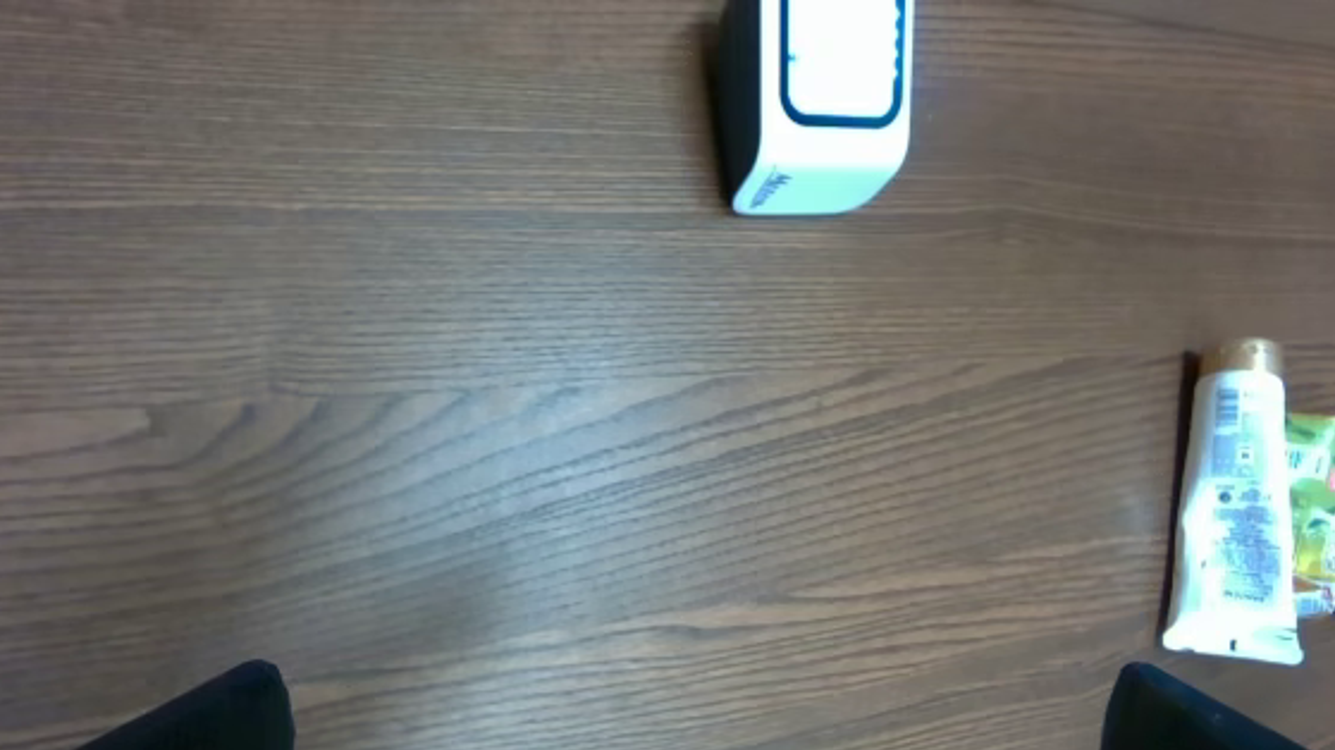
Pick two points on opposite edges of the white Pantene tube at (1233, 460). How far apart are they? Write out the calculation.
Actual size ≈ 20.8 cm
Endpoints: (1233, 342), (1233, 655)
Size in the image = 655 - 342 = 313 px
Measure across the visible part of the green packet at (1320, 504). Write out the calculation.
Actual size ≈ 12.9 cm
Endpoints: (1316, 417), (1327, 613)
Size in the image = √((1327 - 1316)² + (613 - 417)²) = 196 px
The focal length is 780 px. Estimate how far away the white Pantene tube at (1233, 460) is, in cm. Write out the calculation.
Distance = focal length · actual size / size in the image = 780 · 20.8 / 313 = 51.8 cm
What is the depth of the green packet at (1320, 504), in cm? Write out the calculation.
Distance = focal length · actual size / size in the image = 780 · 12.9 / 196 = 51.3 cm
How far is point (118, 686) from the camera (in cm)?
30.7
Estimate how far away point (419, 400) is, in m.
0.361
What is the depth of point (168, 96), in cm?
33.8
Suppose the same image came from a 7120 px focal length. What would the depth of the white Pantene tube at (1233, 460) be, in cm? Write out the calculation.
Distance = focal length · actual size / size in the image = 7120 · 20.8 / 313 = 473.2 cm
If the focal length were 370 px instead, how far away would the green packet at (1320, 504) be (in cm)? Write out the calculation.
Distance = focal length · actual size / size in the image = 370 · 12.9 / 196 = 24.4 cm
